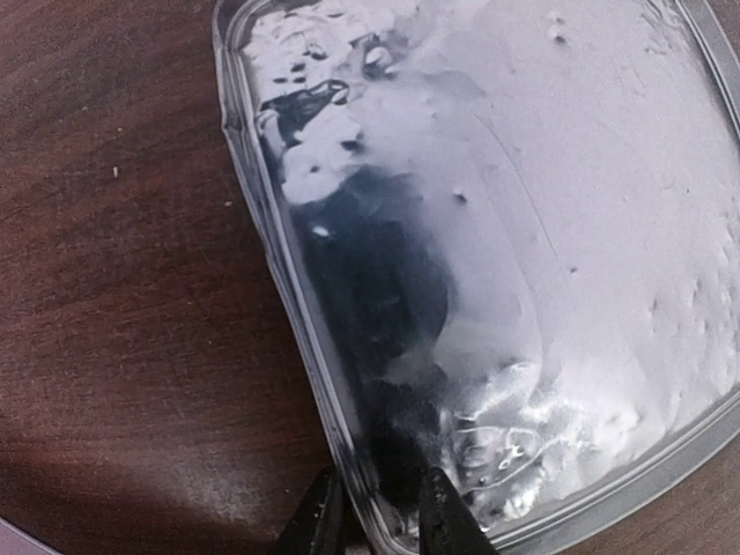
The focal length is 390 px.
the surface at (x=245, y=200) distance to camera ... 94 mm
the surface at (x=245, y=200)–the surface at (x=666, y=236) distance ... 125 mm
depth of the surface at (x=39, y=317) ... 88 mm
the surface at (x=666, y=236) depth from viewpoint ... 100 mm
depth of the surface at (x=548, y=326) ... 95 mm
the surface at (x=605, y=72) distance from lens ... 100 mm
